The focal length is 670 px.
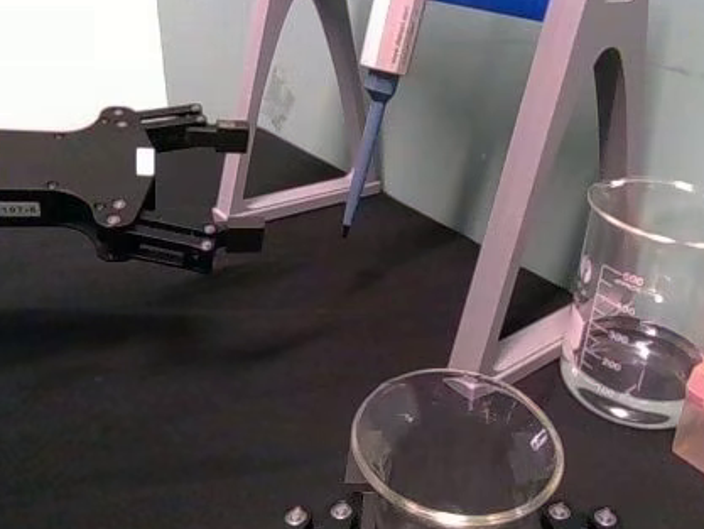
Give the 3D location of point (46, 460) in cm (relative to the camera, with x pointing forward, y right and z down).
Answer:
(33.6, -14.6, 9.4)

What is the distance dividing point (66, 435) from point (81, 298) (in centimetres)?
13.7

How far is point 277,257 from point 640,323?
0.288 m

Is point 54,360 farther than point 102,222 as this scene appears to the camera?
Yes

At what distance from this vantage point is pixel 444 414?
0.165m

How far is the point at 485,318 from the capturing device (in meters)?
0.361

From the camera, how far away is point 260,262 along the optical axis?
52.1 cm

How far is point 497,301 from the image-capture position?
1.162ft

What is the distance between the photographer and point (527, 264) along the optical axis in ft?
1.720

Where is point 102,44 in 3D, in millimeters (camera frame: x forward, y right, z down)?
(1008, -367, -325)

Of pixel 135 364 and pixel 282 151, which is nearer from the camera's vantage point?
pixel 135 364

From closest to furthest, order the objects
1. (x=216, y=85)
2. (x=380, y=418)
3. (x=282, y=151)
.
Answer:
(x=380, y=418) → (x=282, y=151) → (x=216, y=85)

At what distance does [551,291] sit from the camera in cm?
49.6

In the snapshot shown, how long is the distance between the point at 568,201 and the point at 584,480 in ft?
0.726

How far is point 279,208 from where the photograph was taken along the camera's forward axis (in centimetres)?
59.4

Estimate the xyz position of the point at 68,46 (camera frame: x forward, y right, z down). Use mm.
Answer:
(984, -405, -314)

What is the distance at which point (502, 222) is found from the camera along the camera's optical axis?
34.7 centimetres

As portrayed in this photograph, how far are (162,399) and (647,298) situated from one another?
26.4 centimetres

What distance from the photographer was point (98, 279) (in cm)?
49.2

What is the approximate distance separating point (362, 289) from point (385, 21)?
195 mm

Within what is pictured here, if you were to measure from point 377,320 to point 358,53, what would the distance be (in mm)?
280

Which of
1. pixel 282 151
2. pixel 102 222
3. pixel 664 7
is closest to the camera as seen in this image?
pixel 102 222

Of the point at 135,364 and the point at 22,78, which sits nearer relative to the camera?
the point at 135,364
